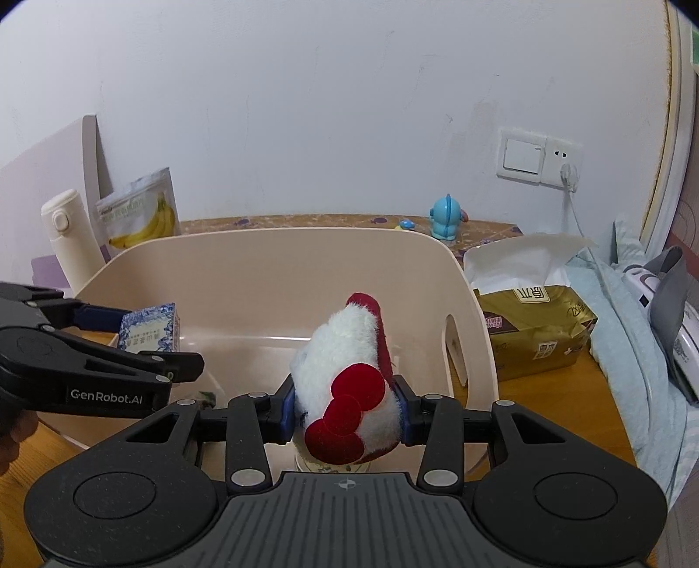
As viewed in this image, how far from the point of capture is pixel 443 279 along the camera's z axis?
0.231 m

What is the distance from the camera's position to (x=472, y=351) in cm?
17.0

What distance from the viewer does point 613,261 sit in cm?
54.9

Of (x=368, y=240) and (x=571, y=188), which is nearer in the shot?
(x=368, y=240)

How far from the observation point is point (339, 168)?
1.706ft

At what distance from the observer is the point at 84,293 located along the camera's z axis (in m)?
0.213

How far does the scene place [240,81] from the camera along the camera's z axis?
42.7 centimetres

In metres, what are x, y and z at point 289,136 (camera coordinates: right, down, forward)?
(-0.096, -0.287, 0.490)

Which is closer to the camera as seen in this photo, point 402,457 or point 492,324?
point 402,457

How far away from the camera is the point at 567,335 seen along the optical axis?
23.9 cm

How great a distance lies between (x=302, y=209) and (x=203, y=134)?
0.237 m

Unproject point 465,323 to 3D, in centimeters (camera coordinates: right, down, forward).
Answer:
(7.1, 1.0, 18.9)

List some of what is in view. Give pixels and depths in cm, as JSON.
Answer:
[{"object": "red bow", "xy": [350, 380], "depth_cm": 10.4}, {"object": "box", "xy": [151, 327], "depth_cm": 19.6}, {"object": "gold tissue pack", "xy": [533, 323], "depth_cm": 24.1}, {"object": "beige plastic tub", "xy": [271, 261], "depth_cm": 27.7}]

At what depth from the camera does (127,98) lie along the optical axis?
1.418 feet

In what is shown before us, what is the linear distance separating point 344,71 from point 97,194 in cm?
55.4

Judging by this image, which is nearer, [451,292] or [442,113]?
[451,292]

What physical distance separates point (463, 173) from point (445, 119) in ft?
0.326

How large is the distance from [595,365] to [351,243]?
29.1cm
